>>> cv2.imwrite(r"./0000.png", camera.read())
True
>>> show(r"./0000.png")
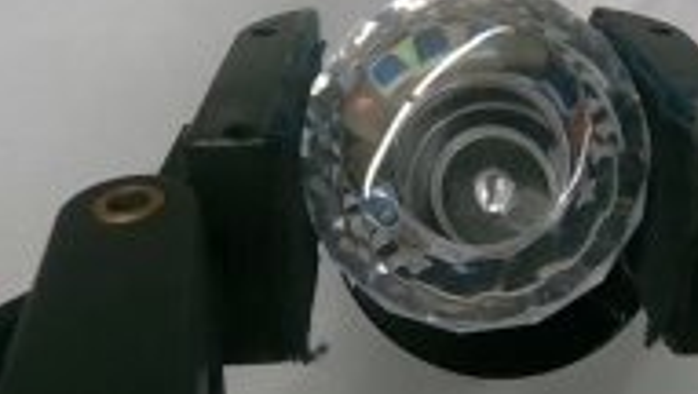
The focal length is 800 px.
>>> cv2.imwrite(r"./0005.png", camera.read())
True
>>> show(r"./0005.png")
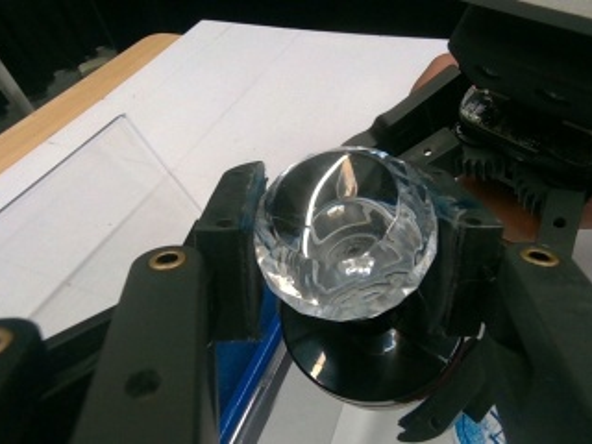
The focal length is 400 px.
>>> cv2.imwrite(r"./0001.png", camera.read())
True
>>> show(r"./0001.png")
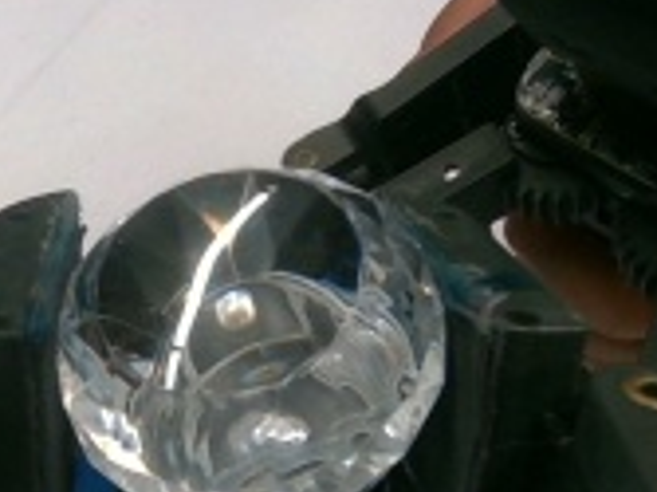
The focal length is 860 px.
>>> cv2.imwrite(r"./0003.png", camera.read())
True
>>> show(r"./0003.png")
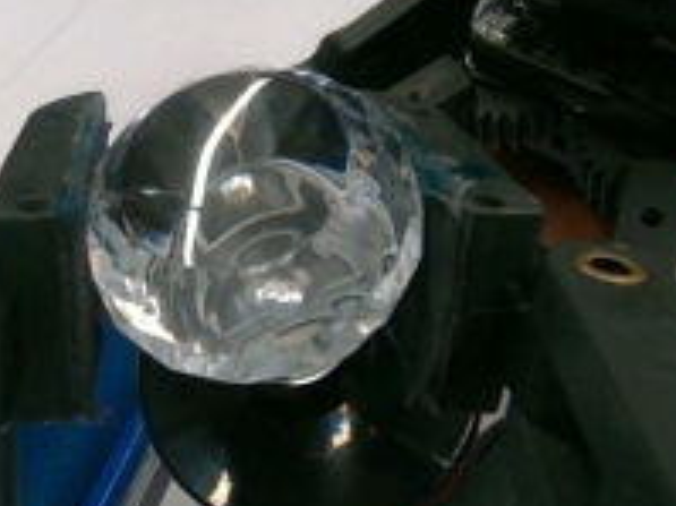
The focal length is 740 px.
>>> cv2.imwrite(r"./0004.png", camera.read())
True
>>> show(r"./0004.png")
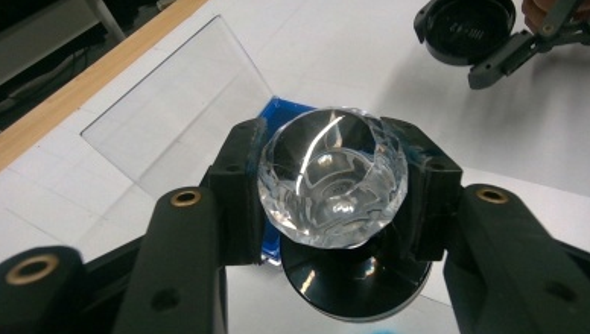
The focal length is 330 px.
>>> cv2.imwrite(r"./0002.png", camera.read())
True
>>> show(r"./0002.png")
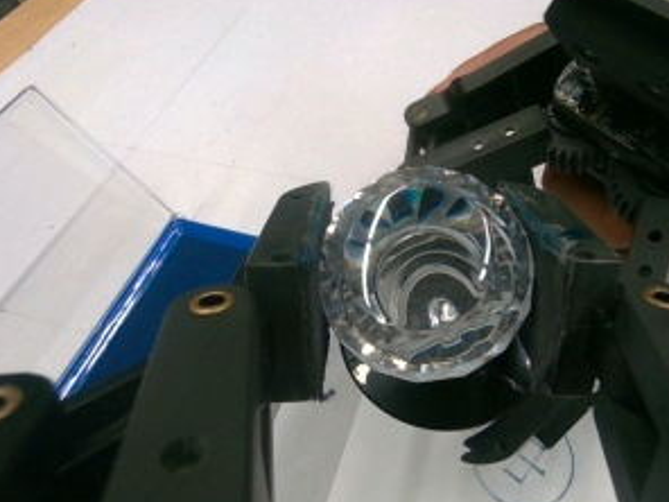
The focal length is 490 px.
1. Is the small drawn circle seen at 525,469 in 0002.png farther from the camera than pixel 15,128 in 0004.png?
No.
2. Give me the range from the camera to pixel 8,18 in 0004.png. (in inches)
52.6
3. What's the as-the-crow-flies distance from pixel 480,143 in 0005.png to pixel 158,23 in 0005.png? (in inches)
48.9
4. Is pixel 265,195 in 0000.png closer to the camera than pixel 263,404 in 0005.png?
Yes.
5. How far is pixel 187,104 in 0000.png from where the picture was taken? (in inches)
6.2
